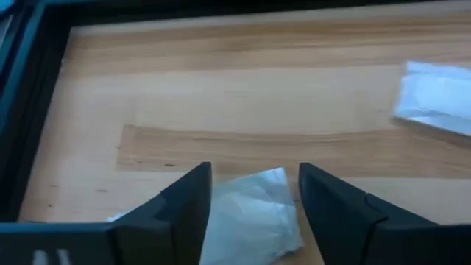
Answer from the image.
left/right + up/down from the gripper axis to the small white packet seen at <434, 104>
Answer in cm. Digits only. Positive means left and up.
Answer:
[-8.2, 3.1]
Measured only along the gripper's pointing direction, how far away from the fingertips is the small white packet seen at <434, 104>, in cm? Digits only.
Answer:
1.2
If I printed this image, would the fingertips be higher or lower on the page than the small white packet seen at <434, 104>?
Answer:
lower
